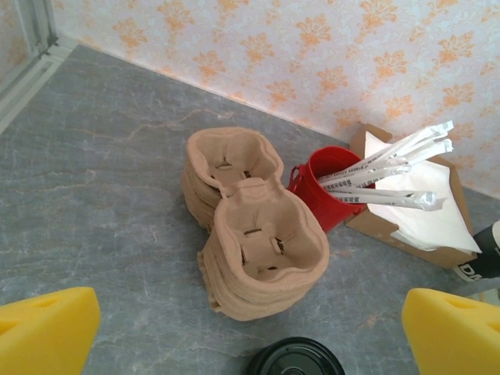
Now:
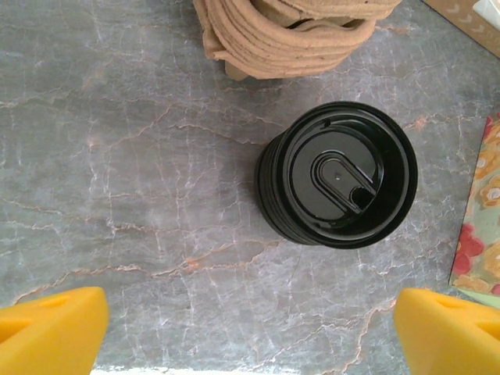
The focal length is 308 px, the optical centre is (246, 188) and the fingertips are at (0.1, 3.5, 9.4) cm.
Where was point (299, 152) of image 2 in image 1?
[271, 369]
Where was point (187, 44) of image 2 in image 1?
[199, 289]
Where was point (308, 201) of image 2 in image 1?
out of view
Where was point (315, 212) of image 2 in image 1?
out of view
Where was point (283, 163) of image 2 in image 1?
out of view
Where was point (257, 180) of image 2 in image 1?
out of view
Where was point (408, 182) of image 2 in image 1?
out of view
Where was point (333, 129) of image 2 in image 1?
[293, 351]
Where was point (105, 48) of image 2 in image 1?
[149, 299]
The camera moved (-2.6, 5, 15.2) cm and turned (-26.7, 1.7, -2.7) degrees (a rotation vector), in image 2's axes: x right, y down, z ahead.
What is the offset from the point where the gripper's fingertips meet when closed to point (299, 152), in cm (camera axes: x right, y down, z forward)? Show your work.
Match in image 1: (271, 369)
Lens distortion: small
Corrected for the turn = (271, 369) rotated by (26.7, -1.7, 2.7) degrees = (255, 209)
Shift in y = 209 - 152 = 57 px
Pixels from centre = 209 - 188 = 21 px
Depth = (focal length * move down - pixels from centre * move ahead) / shift = (308 * 5 - 21 * 15.2) / 57 = (1540 - 319.2) / 57 = 1220.8 / 57 = 21.4 cm
Right of the camera = (x - centre x) * depth / focal length = (299 - 246) * 21.4 / 308 = 3.7 cm
Down from the camera = (y - centre y) * depth / focal length = (152 - 188) * 21.4 / 308 = -2.5 cm
From the fingertips = (right, down, depth) - fingertips = (3.7, -2.5, 21.4) - (0.1, 3.5, 9.4) = (3.6, -6.0, 12.0) cm
Would closing now pinch that exact spot? no
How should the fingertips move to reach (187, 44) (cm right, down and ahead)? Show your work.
Match in image 1: (199, 289)
Lens distortion: small
Corrected for the turn = (199, 289) rotated by (26.7, -1.7, 2.7) degrees = (190, 139)
Shift in y = 139 - 44 = 95 px
Pixels from centre = 139 - 188 = -49 px
Depth = (focal length * move down - pixels from centre * move ahead) / shift = (308 * 5 - (-49) * 15.2) / 95 = (1540 - (-744.8)) / 95 = 2284.8 / 95 = 24.1 cm
Right of the camera = (x - centre x) * depth / focal length = (187 - 246) * 24.1 / 308 = -4.6 cm
Down from the camera = (y - centre y) * depth / focal length = (44 - 188) * 24.1 / 308 = -11.3 cm
From the fingertips = (right, down, depth) - fingertips = (-4.6, -11.3, 24.1) - (0.1, 3.5, 9.4) = (-4.7, -14.8, 14.7) cm
Would closing now pinch that exact spot? no
